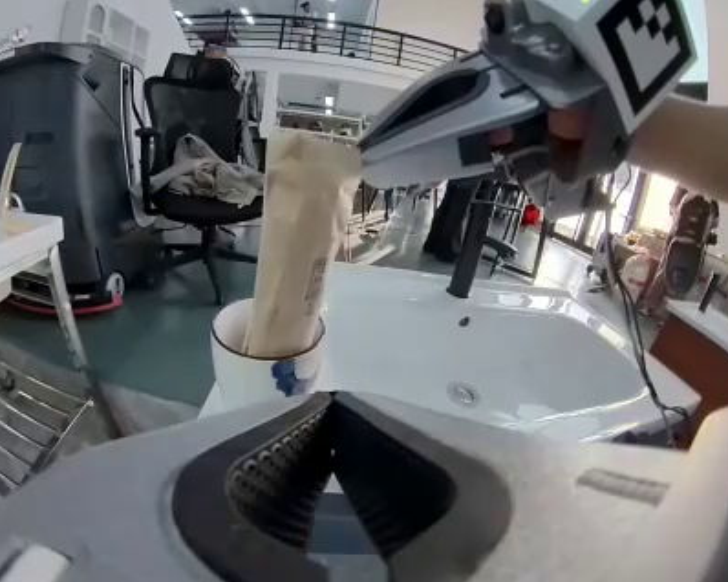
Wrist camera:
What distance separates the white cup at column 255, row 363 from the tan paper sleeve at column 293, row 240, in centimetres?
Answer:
7.6
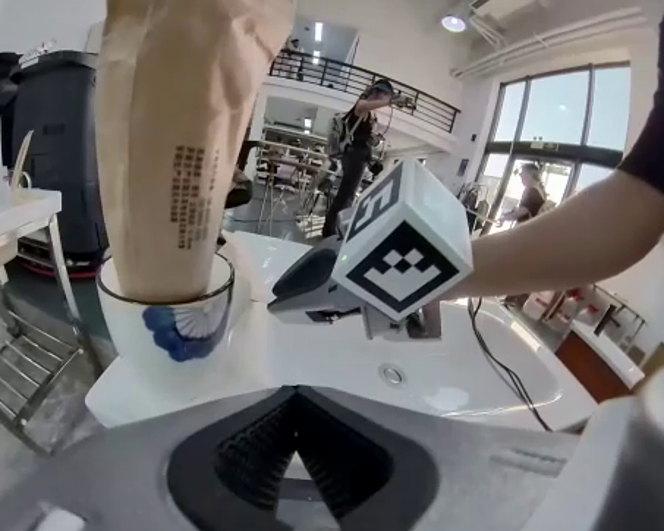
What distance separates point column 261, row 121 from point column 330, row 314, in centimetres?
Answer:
635.2
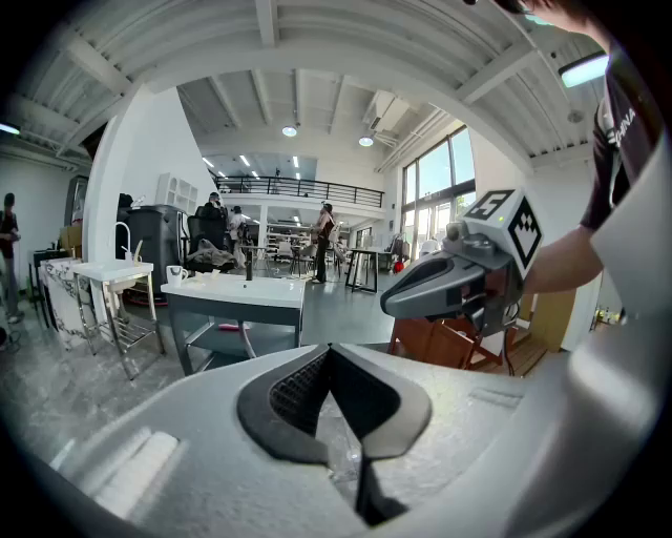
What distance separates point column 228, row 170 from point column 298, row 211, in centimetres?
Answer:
382.2
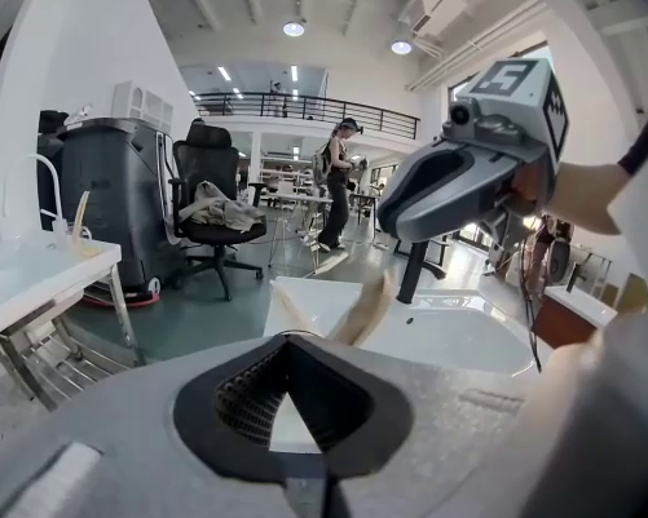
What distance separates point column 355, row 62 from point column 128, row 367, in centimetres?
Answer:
763.6
